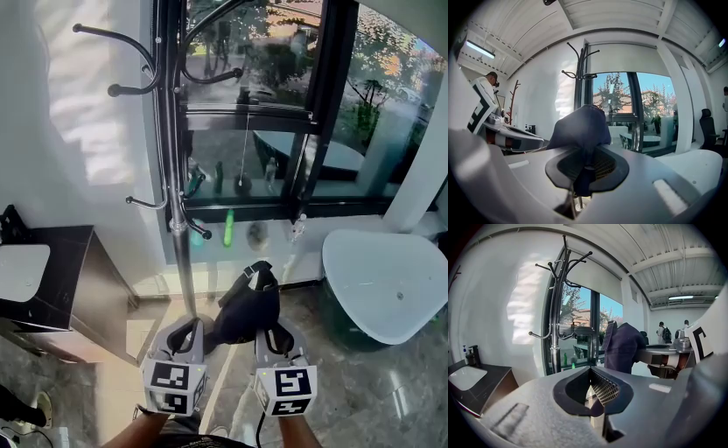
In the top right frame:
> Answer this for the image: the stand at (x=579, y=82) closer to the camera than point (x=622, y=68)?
Yes
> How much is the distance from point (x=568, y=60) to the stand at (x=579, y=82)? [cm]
The real-world distance between point (x=568, y=60) and the stand at (x=579, y=82) is approximately 73.4 cm.
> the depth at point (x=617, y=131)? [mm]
From where the picture was taken, point (x=617, y=131) is about 900 mm away.
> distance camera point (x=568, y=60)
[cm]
Point (x=568, y=60) has a depth from the camera of 84.0 cm.
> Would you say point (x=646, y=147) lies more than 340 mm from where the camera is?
Yes
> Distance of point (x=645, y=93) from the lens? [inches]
The distance between the lens and point (x=645, y=93) is 30.4 in.
